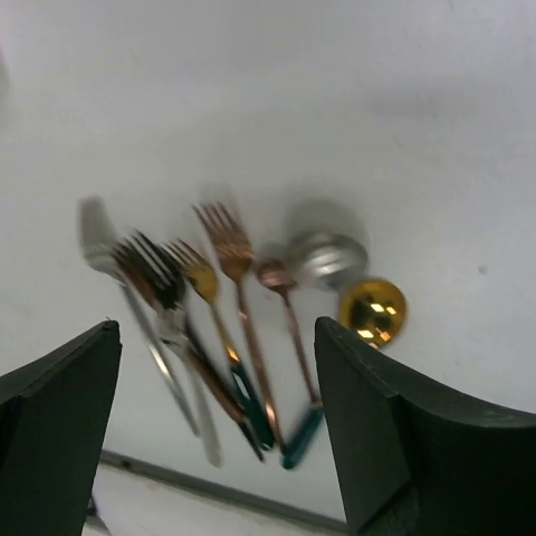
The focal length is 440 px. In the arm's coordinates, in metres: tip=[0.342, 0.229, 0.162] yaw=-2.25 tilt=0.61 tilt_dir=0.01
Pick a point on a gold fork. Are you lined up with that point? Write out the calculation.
Gold fork: pixel (197, 268)
Where the gripper would land if lowered vertically: (316, 218)
Offset right in the picture ≈ -0.081 m
Offset up in the picture ≈ -0.045 m
Picture right, in the arm's axes = (cos(yaw), sin(yaw)) = (cos(-2.25), sin(-2.25)) = (-0.628, -0.778)
Picture up, in the arm's axes = (-sin(yaw), cos(yaw)) = (0.778, -0.628)
Move = offset right · picture right + offset up · picture up = -0.081 · (-0.628, -0.778) + (-0.045) · (0.778, -0.628) = (0.016, 0.091) m
New position = tip + move = (0.342, 0.229) + (0.016, 0.091) = (0.358, 0.320) m
Length of the move = √(0.016² + 0.091²) = 0.092 m
Lined up (within 0.02 m)? 0.092 ≥ 0.02, so no
